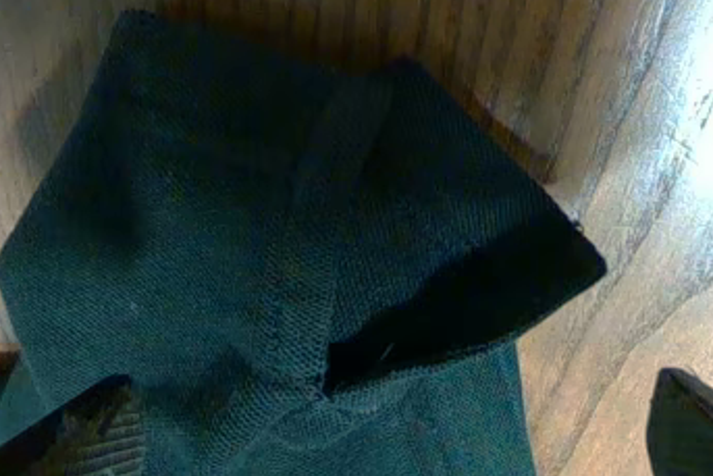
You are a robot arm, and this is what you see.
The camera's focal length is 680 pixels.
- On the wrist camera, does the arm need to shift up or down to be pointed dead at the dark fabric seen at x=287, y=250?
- up
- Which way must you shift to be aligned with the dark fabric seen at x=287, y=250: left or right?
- left
